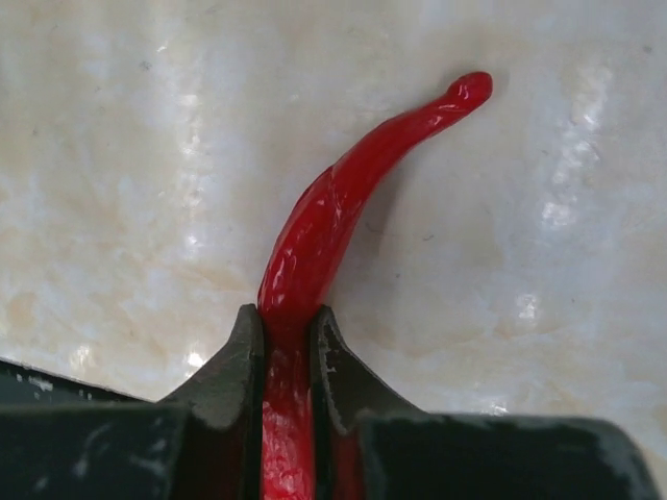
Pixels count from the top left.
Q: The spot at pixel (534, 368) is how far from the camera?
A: 14.6 cm
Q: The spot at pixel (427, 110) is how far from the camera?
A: 12.0 cm
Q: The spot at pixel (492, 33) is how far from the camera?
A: 11.7 cm
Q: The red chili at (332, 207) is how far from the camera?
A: 12.2 cm
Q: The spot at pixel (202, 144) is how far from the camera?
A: 14.3 cm
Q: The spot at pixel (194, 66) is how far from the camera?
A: 13.5 cm
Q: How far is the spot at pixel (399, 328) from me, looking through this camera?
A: 15.1 cm
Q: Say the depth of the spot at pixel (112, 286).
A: 17.1 cm
